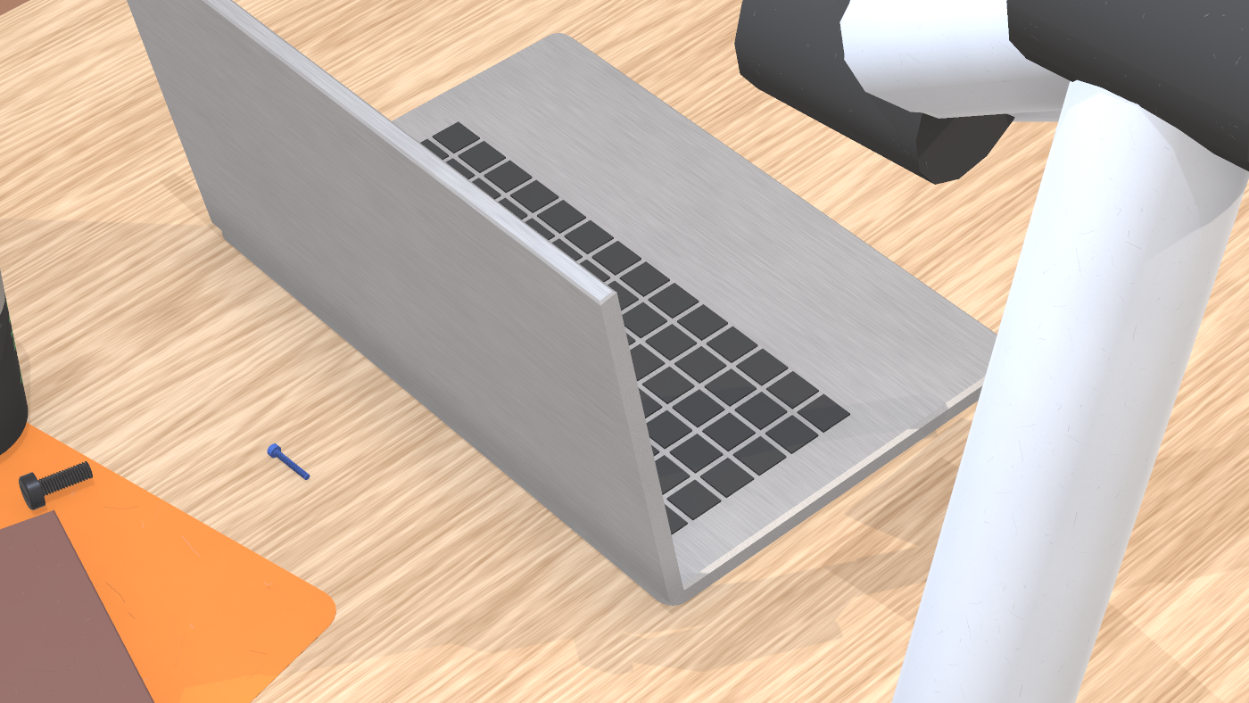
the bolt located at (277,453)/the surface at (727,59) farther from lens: surface at (727,59)
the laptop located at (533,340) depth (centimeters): 111
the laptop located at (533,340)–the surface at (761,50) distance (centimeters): 21
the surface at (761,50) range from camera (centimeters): 93
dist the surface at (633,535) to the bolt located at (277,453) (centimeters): 18
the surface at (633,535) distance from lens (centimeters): 116
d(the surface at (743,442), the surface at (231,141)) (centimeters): 25
